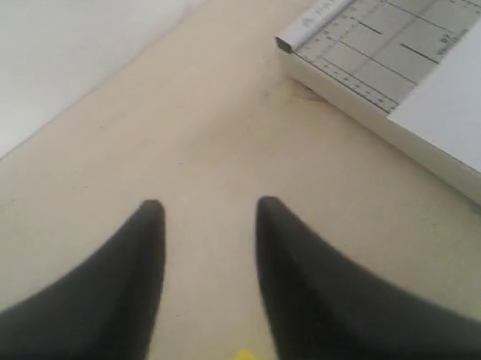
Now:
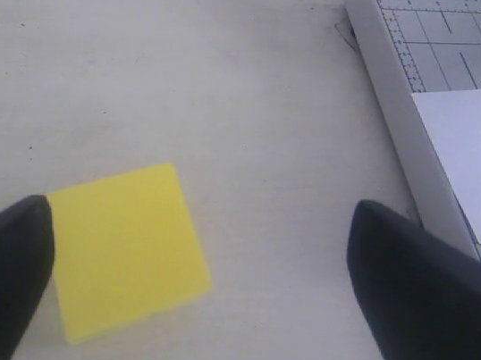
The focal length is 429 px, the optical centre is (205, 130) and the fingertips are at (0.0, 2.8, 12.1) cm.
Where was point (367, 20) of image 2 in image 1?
[309, 76]
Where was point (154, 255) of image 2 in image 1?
out of view
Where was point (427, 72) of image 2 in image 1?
[387, 85]
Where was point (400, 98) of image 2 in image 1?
[384, 124]
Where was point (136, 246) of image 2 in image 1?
out of view
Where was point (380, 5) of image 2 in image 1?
[309, 61]
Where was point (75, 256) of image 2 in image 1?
out of view
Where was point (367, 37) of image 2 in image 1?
[321, 87]
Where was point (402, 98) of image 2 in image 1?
[386, 123]
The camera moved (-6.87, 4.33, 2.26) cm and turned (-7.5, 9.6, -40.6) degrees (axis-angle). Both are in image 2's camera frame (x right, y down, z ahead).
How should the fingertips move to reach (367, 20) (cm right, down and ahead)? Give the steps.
In image 1: (309, 76)
Lens distortion: small
Corrected for the turn = (309, 76) rotated by (7.5, -9.6, 40.6) degrees = (270, 81)
Parallax in x = 270 - 367 = -97 px
Pixels from centre = 270 - 205 = 65 px
Depth = (focal length * move right - pixels from centre * move ahead) / parallax = (429 * (-6.87) - 65 * 2.26) / (-97) = (-2947.23 - 146.9) / (-97) = -3094.13 / (-97) = 31.9 cm
Right of the camera = (x - centre x) * depth / focal length = (367 - 205) * 31.9 / 429 = 12.0 cm
Down from the camera = (y - centre y) * depth / focal length = (20 - 130) * 31.9 / 429 = -8.2 cm
Offset = (right, down, depth) - fingertips = (12.0, -8.2, 31.9) - (0.0, 2.8, 12.1) = (12.0, -11.0, 19.8) cm
Between the fingers? no
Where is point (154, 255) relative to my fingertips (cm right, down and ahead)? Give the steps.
In image 1: out of view, so can't triangulate
Estimated depth ≈ 18.4 cm
Right of the camera = (x - centre x) * depth / focal length = (154 - 205) * 18.4 / 429 = -2.2 cm
Down from the camera = (y - centre y) * depth / focal length = (255 - 130) * 18.4 / 429 = 5.4 cm
Offset = (right, down, depth) - fingertips = (-2.2, 5.4, 18.4) - (0.0, 2.8, 12.1) = (-2.2, 2.6, 6.3) cm
Between the fingers? no
